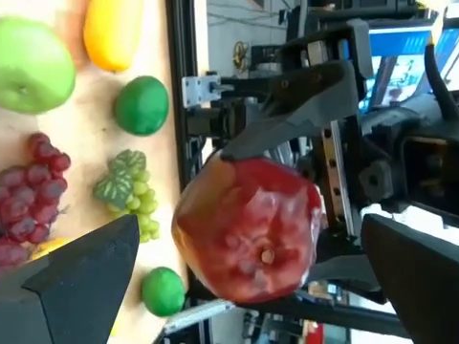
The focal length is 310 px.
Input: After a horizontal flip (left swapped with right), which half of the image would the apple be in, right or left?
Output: right
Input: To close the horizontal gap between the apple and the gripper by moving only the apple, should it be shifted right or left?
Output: right
